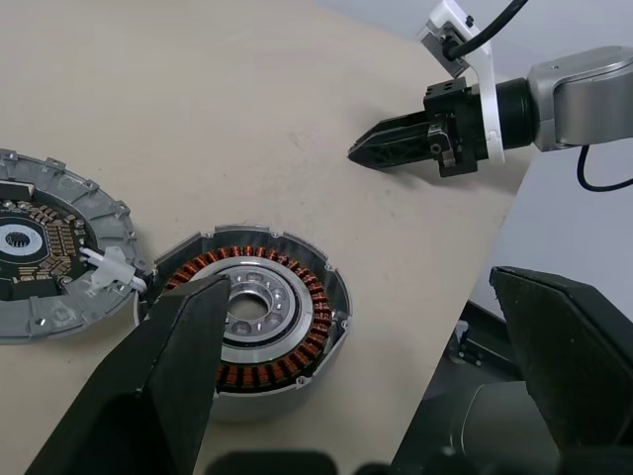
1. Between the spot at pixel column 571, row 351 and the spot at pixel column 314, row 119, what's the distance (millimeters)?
302 mm
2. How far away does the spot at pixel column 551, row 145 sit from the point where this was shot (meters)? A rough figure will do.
0.26 m
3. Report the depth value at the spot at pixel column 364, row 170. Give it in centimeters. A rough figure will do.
30 cm
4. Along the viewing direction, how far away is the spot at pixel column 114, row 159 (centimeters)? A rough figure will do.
25 cm
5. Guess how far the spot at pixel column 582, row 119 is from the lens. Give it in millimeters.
235 mm
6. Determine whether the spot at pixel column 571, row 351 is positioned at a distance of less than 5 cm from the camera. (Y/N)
N
